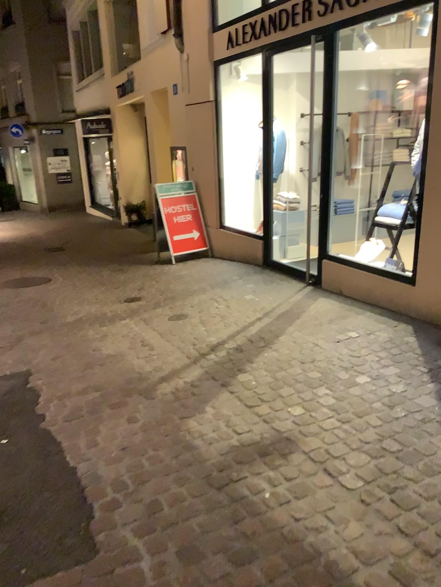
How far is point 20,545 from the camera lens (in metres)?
1.87

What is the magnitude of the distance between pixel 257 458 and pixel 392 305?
8.13 feet

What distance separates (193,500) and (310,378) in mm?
1326

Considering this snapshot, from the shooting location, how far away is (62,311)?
4.97 metres

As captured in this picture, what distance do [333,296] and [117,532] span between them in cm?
344

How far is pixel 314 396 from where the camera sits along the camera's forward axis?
9.56 feet

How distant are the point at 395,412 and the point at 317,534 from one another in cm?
105

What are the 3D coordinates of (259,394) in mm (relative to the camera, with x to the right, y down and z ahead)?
(245, 658, 2990)

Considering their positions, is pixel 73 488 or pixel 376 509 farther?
pixel 73 488

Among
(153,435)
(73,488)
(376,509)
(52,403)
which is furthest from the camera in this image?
(52,403)

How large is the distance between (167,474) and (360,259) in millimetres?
3216

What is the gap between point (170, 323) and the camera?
14.5 feet

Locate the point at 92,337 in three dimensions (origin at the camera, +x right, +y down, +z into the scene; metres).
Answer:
(-1.09, 0.43, 4.19)

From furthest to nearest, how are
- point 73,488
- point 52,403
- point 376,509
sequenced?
point 52,403, point 73,488, point 376,509

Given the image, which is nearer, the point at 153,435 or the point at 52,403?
the point at 153,435

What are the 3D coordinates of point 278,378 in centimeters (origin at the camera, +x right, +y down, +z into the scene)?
(38, 60, 319)

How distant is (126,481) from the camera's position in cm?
221

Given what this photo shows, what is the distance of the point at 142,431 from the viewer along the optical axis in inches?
104

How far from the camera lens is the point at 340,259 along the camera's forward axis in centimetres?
494

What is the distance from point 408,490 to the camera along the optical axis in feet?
6.69

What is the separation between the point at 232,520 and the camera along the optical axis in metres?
1.94

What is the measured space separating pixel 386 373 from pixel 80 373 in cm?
207
